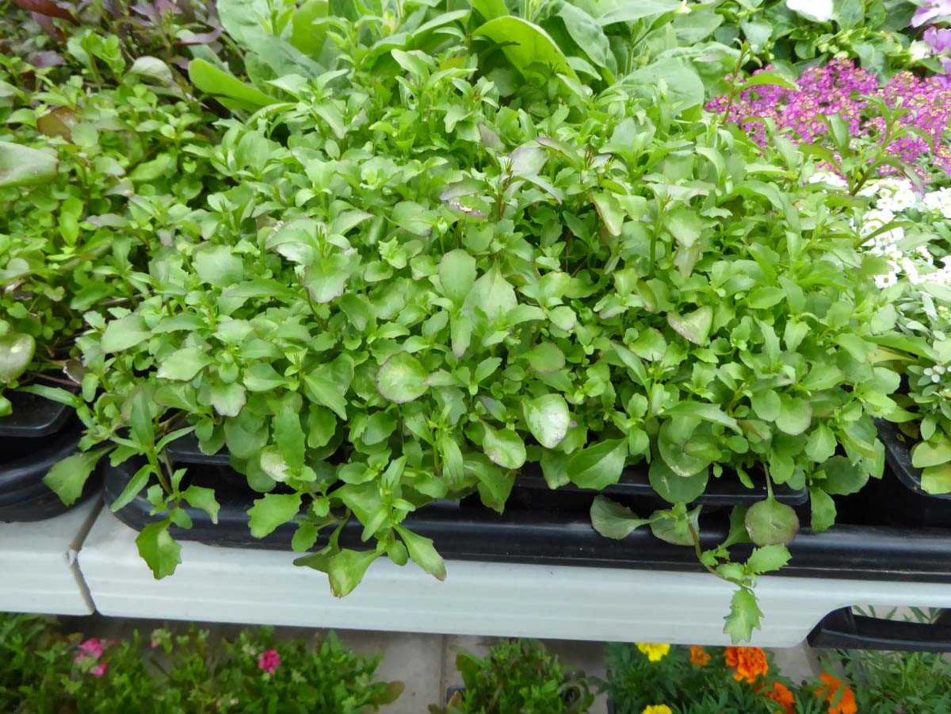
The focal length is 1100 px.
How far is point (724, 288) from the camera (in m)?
0.462
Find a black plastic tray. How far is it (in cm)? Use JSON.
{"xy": [567, 491], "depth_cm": 48.8}
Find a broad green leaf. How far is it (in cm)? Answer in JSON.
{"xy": [526, 46], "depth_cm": 55.0}
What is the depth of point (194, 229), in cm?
50.4
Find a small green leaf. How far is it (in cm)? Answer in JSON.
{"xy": [72, 474], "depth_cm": 47.2}
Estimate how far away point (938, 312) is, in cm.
53.5
